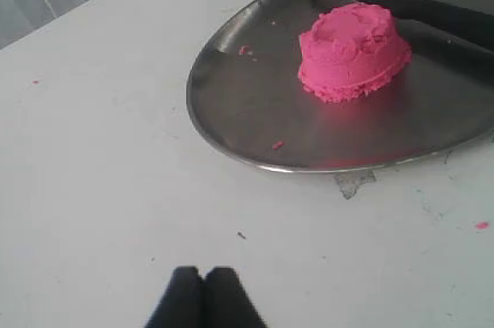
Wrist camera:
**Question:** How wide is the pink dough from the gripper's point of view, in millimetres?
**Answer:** Around 70 mm across.

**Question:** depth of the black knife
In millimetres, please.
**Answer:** 368 mm.

